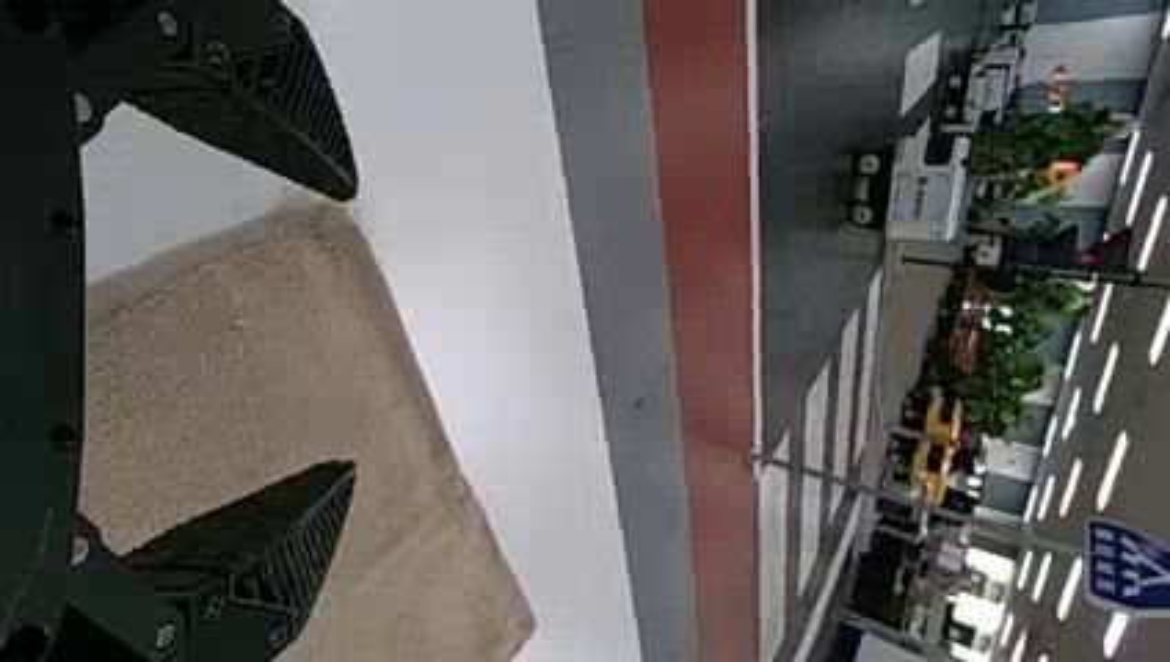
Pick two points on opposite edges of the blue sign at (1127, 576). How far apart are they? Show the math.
Actual size: about 33.5 cm
Opposite edges: (1127, 528), (1127, 610)
Apparent size = 610 - 528 = 82 px
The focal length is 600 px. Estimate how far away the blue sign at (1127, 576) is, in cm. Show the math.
Depth = focal length * actual size / apparent size = 600 * 33.5 / 82 = 245.1 cm
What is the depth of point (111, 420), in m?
0.196
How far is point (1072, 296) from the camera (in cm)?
817.8
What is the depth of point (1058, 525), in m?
7.357
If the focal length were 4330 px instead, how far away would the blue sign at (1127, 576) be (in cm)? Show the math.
Depth = focal length * actual size / apparent size = 4330 * 33.5 / 82 = 1769.0 cm
